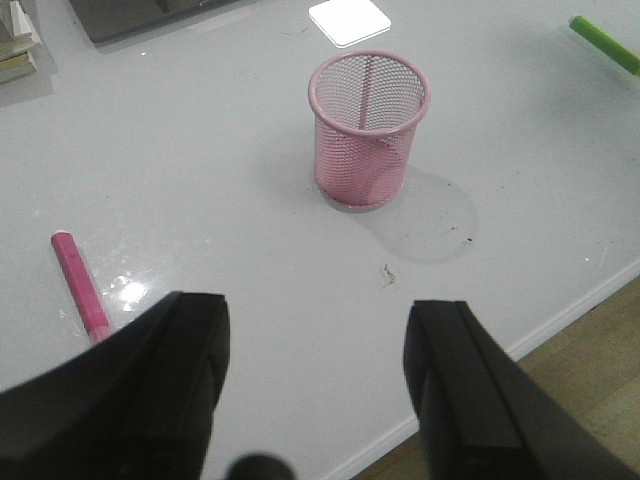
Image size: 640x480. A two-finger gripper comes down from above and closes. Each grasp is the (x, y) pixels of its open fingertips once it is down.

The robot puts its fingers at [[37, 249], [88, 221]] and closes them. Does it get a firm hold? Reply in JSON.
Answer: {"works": false, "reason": "slips"}

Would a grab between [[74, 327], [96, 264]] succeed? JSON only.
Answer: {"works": false, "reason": "slips"}

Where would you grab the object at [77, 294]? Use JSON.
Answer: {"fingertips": [[58, 299], [106, 275]]}

